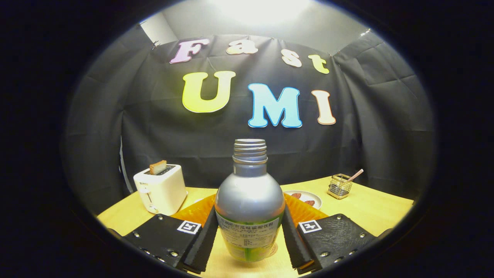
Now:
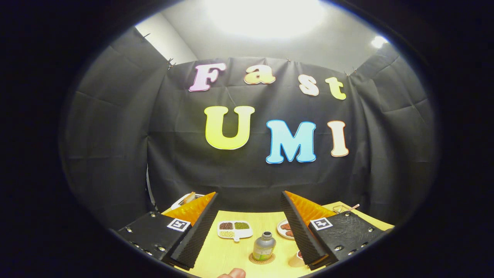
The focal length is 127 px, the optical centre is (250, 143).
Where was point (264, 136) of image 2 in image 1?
[246, 99]
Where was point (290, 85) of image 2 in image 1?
[272, 56]
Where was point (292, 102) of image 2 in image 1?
[274, 70]
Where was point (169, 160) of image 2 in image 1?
[143, 133]
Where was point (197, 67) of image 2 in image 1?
[180, 43]
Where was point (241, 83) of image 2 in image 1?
[222, 54]
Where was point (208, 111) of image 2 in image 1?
[187, 77]
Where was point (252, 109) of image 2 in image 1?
[233, 74]
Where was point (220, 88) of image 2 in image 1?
[202, 58]
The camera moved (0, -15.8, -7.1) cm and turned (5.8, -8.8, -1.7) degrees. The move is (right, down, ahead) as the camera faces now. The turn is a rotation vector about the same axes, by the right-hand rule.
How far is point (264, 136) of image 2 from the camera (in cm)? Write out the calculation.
In image 1: (246, 99)
Lens distortion: too large to triangulate
Estimated depth: about 74.0 cm
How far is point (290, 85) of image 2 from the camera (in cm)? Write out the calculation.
In image 1: (272, 56)
Lens distortion: too large to triangulate
Estimated depth: about 79.9 cm
